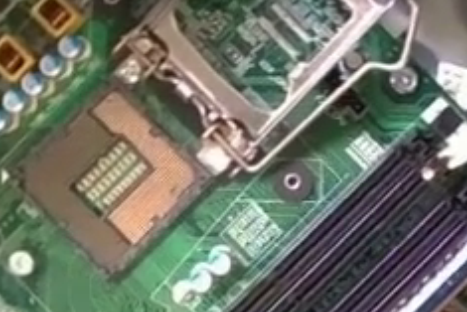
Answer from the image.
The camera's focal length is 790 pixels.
Query: To grasp the open CPU socket, what opening width is needed? Round it.
Result: 4 centimeters
Query: What's the 3D distance the open CPU socket at (112, 171) to the ram at (422, 287)? Round it.
Result: 9 centimeters
Query: What is the depth value of the ram? Round it.
Result: 21 centimeters
